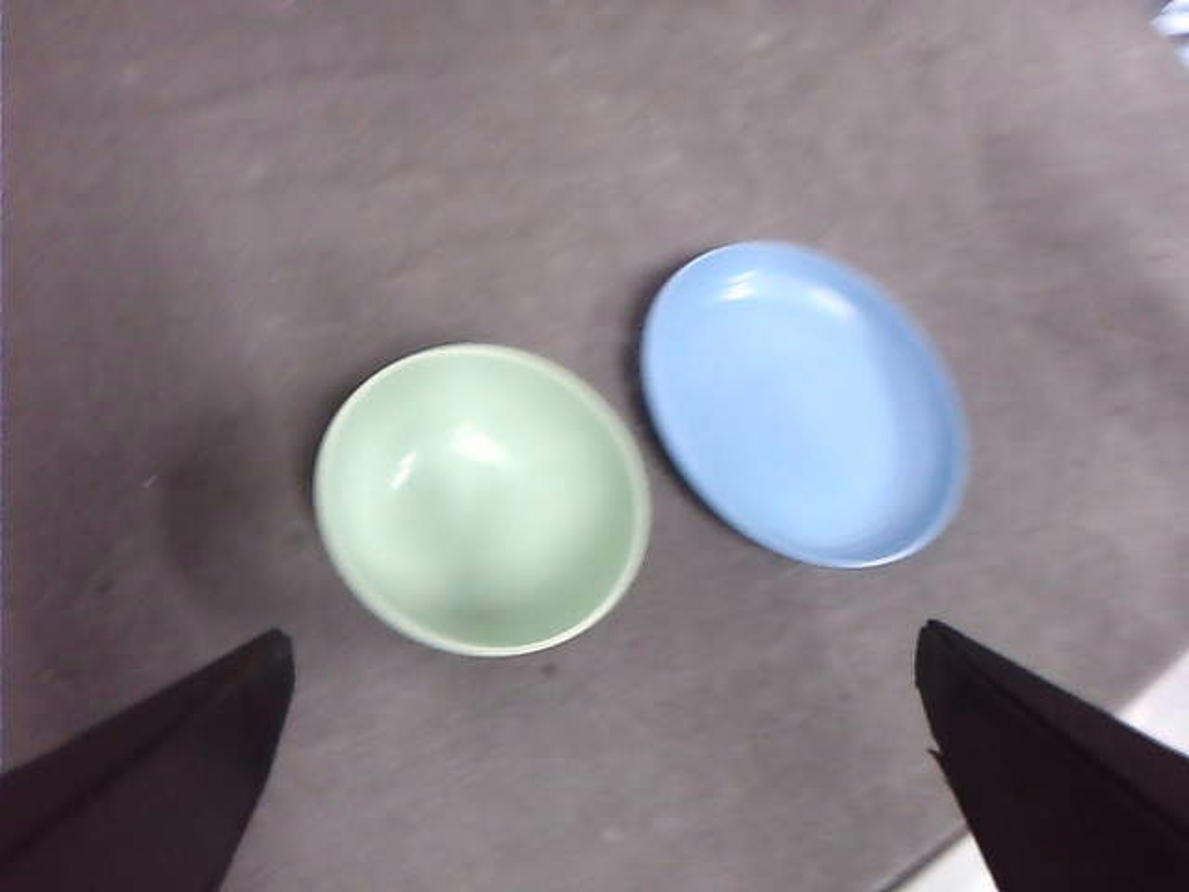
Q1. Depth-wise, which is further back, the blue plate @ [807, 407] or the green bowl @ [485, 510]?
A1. The blue plate.

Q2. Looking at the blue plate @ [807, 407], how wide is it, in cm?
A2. Maybe 20.2 cm.

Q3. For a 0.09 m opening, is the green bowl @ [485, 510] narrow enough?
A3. no

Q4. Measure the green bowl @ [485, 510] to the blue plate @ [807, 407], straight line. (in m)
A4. Estimated: 0.205 m.

